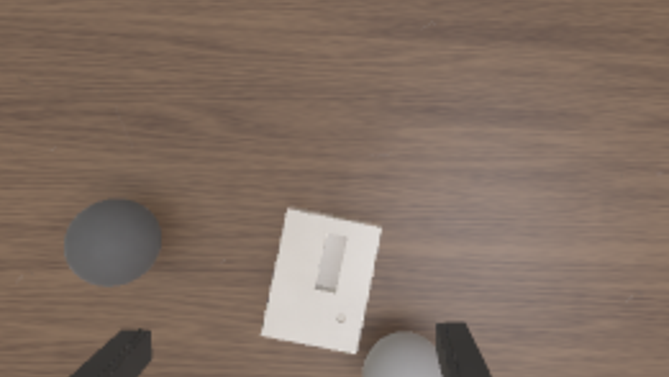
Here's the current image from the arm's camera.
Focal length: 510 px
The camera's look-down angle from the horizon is 84°.
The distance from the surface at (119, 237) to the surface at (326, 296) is 10.4 cm.
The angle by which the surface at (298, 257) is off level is 0°.
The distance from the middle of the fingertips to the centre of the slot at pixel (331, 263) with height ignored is 0.4 cm.
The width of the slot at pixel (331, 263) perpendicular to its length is 1.1 cm.
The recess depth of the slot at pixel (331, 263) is 0.8 cm.
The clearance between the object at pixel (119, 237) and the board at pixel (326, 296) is 5.8 cm.
